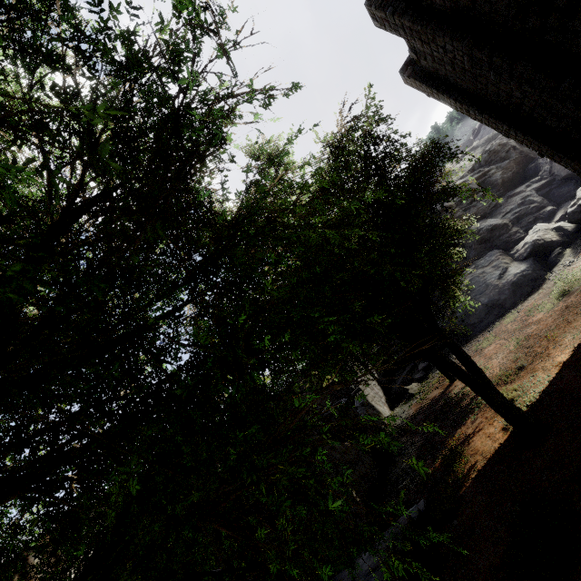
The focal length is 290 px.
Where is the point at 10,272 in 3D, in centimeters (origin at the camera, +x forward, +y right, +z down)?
(90, -87, -5)

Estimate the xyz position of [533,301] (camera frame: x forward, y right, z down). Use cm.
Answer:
(1609, 1345, 63)

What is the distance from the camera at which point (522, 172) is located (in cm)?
2477

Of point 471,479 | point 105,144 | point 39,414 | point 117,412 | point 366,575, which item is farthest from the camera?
point 471,479

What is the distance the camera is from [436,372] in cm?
1964

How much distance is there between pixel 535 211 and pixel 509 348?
1395cm

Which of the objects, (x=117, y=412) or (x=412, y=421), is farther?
(x=412, y=421)

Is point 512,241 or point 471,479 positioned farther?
point 512,241

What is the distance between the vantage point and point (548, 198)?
21750mm

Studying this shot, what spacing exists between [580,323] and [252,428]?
44.9ft

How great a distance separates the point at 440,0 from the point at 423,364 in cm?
2076

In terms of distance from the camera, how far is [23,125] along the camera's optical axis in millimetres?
1458

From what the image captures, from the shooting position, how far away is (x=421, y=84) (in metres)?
14.0

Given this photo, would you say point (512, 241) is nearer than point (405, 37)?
No

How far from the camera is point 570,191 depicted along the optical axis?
20.8 m

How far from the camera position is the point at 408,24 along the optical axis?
9602 mm

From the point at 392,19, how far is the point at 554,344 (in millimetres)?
12875

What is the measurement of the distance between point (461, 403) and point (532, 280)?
10.2 m

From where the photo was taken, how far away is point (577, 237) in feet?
57.2

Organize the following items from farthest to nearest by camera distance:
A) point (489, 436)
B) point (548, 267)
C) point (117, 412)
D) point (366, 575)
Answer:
point (548, 267) > point (489, 436) > point (366, 575) > point (117, 412)

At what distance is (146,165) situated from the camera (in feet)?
10.7

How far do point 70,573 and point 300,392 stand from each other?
3.55 m

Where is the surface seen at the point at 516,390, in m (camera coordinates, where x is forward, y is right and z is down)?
(9.86, 7.69, 3.40)
